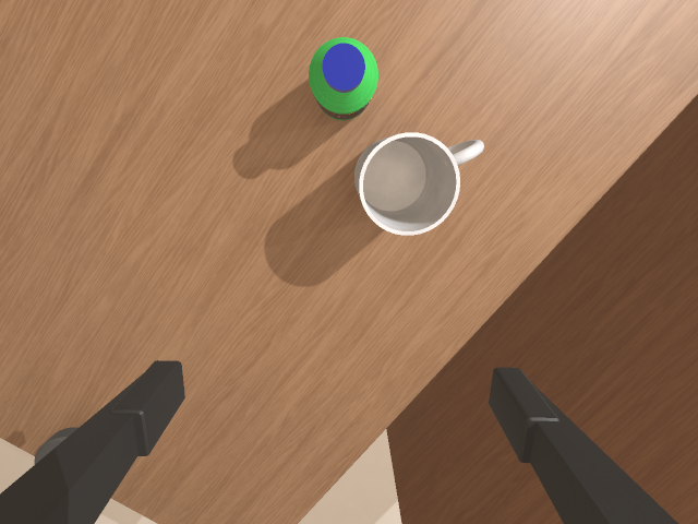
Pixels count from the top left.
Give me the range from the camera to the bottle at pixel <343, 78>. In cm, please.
28.1 cm
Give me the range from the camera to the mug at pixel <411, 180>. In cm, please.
40.8 cm
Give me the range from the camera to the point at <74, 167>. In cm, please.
40.2 cm
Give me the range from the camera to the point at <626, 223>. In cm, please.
86.3 cm
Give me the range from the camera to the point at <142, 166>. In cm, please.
40.3 cm
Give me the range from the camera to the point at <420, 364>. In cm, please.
46.8 cm
